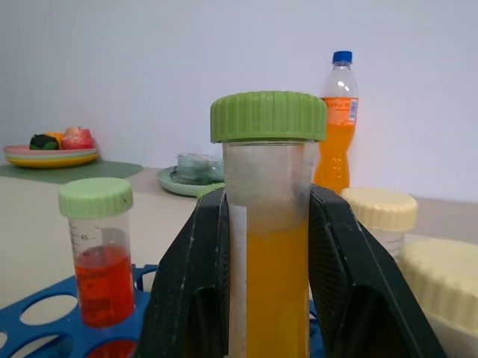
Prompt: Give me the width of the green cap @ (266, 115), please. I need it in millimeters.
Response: Around 11 millimeters.

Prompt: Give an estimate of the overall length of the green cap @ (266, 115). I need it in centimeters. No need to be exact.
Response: Around 3 centimeters.

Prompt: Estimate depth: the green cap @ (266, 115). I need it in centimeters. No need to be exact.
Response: Around 7 centimeters.

